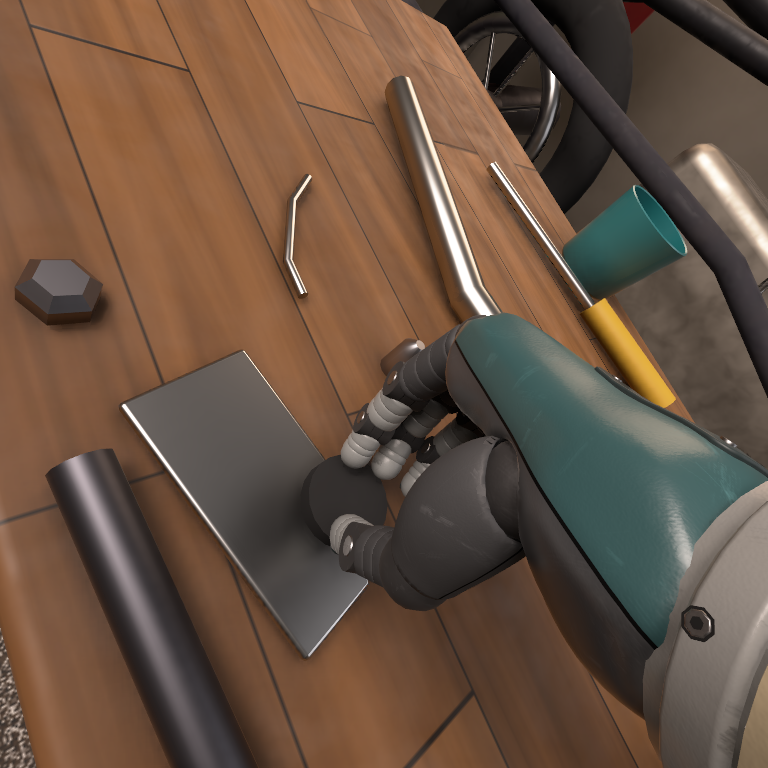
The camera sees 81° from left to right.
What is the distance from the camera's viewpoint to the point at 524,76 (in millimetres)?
2541

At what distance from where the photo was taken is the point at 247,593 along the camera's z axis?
168mm

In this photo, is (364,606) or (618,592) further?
(364,606)

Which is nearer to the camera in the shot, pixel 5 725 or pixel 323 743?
pixel 323 743

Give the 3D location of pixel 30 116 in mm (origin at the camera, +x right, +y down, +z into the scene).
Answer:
(-160, -121, 203)

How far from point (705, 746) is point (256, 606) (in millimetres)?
149

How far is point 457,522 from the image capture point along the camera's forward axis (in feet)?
0.324

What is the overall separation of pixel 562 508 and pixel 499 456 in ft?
0.073

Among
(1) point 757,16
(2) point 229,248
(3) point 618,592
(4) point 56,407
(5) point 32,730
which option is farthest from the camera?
(1) point 757,16

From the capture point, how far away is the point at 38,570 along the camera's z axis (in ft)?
0.450

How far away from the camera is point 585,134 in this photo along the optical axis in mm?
1272

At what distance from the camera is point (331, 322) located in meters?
0.255

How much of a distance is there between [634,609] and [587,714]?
23.5cm

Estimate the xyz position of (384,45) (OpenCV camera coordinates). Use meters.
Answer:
(0.001, -0.362, 0.479)

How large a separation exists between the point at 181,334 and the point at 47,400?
5.7 cm

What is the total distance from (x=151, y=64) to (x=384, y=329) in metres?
0.206

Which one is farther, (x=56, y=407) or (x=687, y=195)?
(x=687, y=195)

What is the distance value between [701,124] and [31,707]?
2760 millimetres

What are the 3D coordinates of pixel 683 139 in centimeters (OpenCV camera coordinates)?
(139.7, -114.1, 208.8)

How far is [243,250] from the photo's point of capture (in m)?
0.240

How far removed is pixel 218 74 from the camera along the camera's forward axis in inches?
11.58

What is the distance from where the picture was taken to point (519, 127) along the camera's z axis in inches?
72.79

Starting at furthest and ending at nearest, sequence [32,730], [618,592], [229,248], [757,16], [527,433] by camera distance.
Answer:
[757,16], [229,248], [32,730], [527,433], [618,592]
